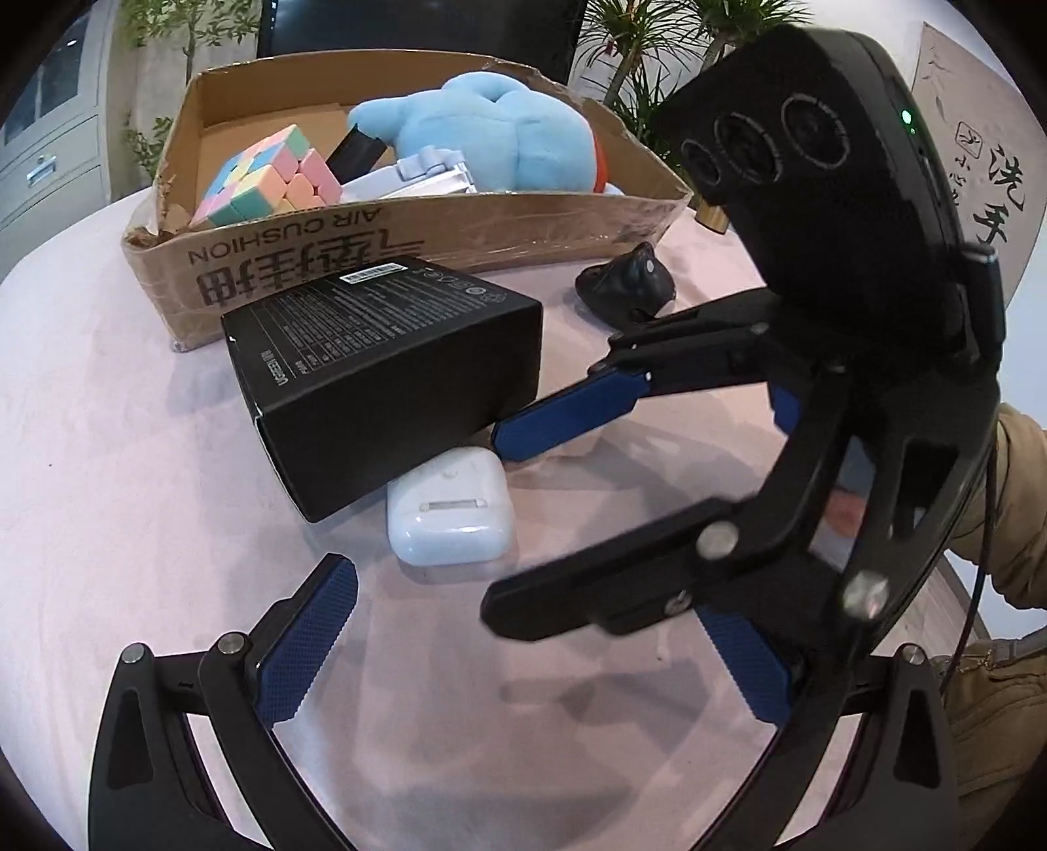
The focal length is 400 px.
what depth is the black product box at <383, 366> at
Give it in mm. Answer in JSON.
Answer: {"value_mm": 101}
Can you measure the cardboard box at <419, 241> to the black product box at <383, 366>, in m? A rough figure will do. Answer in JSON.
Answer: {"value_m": 0.11}
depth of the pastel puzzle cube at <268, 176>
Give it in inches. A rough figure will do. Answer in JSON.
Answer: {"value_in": 5}
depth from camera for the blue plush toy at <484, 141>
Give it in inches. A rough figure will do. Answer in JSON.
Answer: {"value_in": 8}
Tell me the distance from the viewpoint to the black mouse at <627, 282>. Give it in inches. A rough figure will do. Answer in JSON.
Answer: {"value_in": 8}
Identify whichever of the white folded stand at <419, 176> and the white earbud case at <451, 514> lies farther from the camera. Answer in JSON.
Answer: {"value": "white folded stand"}
